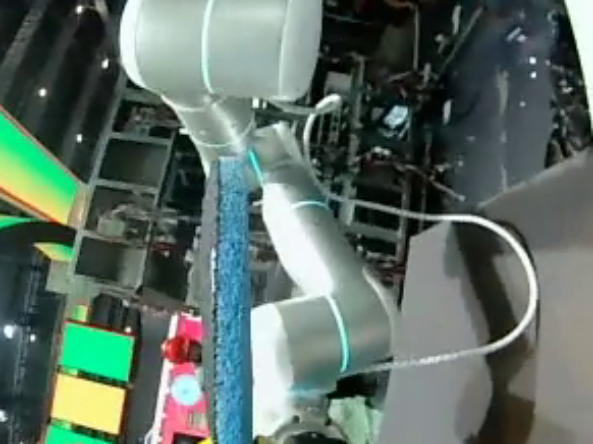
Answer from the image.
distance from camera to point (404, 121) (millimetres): 3044
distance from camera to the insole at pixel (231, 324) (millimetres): 89
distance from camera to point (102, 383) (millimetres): 6272
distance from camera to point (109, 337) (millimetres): 6456
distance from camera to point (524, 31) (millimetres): 1827
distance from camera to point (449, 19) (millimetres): 2821
